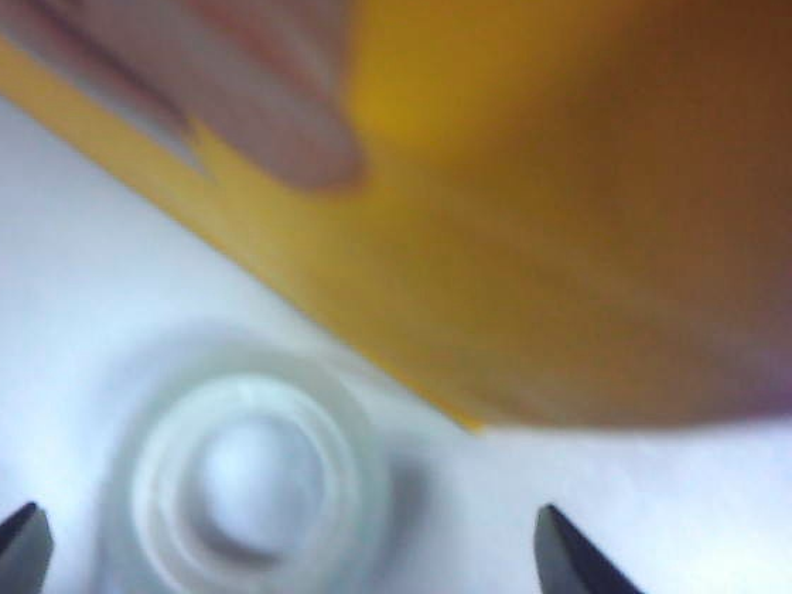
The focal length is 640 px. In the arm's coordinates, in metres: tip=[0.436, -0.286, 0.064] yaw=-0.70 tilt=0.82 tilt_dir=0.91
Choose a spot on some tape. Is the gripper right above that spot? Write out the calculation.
Tape: pixel (258, 481)
Where the gripper would land: (306, 502)
Gap right in the image ≈ -0.010 m
Gap up in the image ≈ 0.004 m
Image right, in the arm's axes = (cos(yaw), sin(yaw)) = (cos(-0.70), sin(-0.70)) = (0.765, -0.644)
Image up, in the arm's axes = (-sin(yaw), cos(yaw)) = (0.644, 0.765)
Move = gap right × image right + gap up × image up = -0.010 × (0.765, -0.644) + 0.004 × (0.644, 0.765) = (-0.005, 0.010) m
New position = tip + move = (0.436, -0.286) + (-0.005, 0.010) = (0.431, -0.276) m
Length of the move = √((-0.005)² + 0.010²) = 0.011 m
Lined up (within 0.02 m)? 0.011 < 0.02, so yes
